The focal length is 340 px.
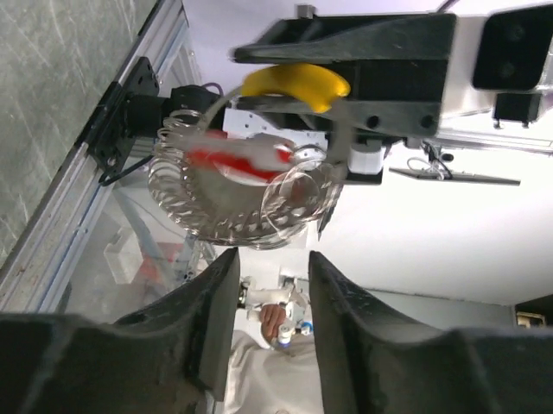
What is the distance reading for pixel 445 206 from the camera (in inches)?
54.92

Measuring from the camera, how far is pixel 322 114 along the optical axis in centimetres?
18.1

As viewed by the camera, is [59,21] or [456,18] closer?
[456,18]

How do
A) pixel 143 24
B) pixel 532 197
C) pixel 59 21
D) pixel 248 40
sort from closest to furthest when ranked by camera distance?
pixel 59 21 → pixel 143 24 → pixel 248 40 → pixel 532 197

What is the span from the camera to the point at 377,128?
19.5cm

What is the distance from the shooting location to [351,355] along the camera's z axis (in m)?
0.068

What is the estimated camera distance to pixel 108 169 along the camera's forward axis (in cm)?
47.0

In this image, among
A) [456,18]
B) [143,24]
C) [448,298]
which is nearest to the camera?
[456,18]

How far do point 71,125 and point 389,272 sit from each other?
6.915ft

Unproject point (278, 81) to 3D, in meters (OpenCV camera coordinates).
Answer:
(0.001, -0.064, 0.168)

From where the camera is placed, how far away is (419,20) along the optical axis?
177 mm

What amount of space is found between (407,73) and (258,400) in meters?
1.072

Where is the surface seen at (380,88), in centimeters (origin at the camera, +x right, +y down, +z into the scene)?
(6.3, -7.3, 20.2)

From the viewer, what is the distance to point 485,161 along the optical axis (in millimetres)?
1016

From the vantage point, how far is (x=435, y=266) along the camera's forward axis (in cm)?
198.4

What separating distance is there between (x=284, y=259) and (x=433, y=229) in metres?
1.033

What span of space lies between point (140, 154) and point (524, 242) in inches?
68.04

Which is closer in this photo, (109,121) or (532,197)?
(109,121)

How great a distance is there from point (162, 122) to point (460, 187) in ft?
3.779

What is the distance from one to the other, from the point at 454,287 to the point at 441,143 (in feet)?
5.898

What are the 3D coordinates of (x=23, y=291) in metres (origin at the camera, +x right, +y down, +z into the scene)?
(-0.272, 0.088, 0.360)

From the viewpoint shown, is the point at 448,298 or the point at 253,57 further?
the point at 448,298

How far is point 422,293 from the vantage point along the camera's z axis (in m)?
2.521
